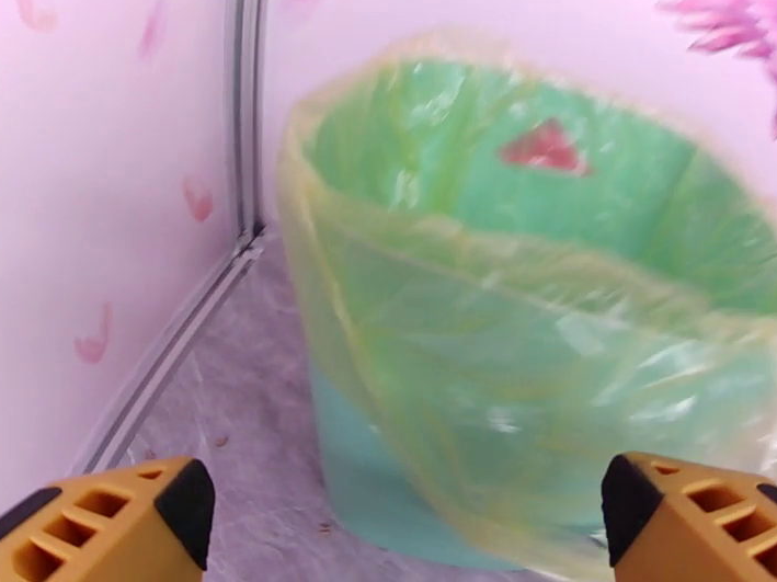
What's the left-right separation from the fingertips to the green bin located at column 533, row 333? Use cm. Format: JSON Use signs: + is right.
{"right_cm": 2.4}
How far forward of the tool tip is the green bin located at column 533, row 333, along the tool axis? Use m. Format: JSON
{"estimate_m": 0.021}
